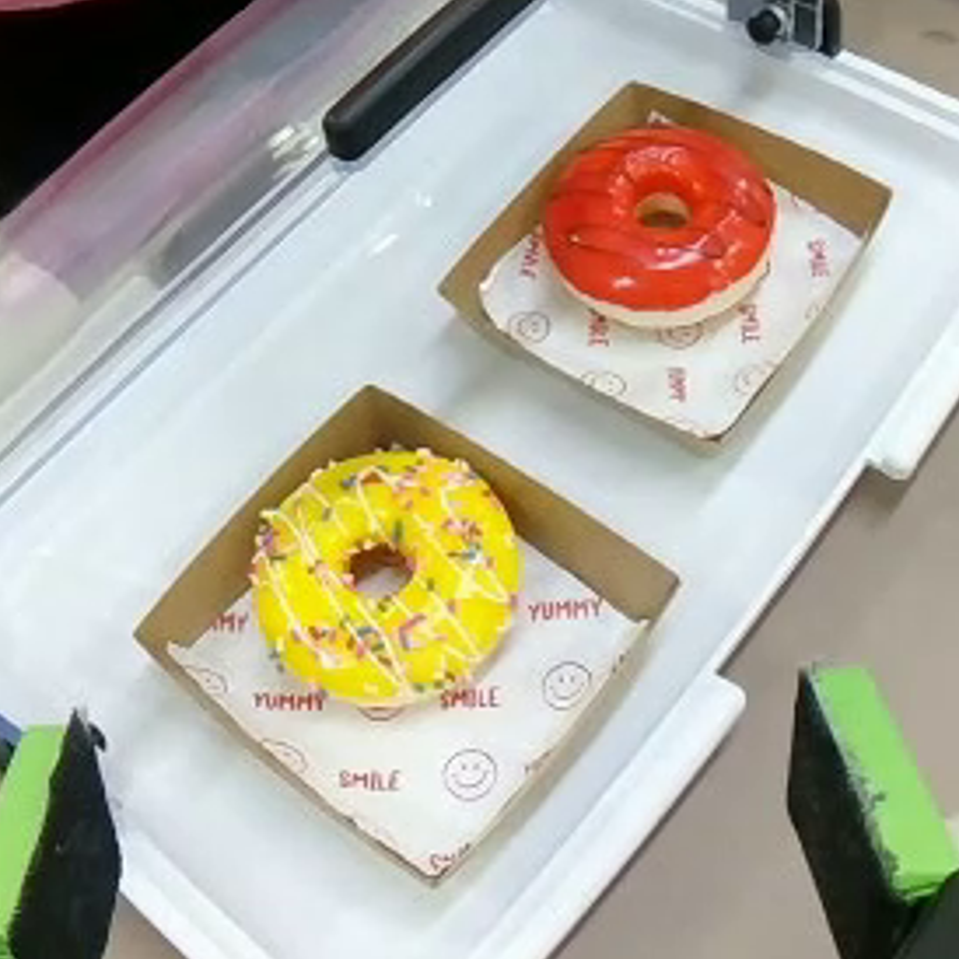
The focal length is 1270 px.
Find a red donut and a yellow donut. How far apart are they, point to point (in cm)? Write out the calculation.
Red donut: pixel (659, 215), depth ~ 50.2 cm
Yellow donut: pixel (418, 642), depth ~ 41.2 cm
Offset in the image plane ~ 17.9 cm
Depth offset = 50.2 - 41.2 = 9.0 cm
Straight-line distance = sqrt(offset in the image plane**2 + depth offset**2) = sqrt(17.9**2 + 9.0**2) = 20.0 cm
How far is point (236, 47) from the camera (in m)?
0.369
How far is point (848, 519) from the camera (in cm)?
44.4
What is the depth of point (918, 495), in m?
0.445
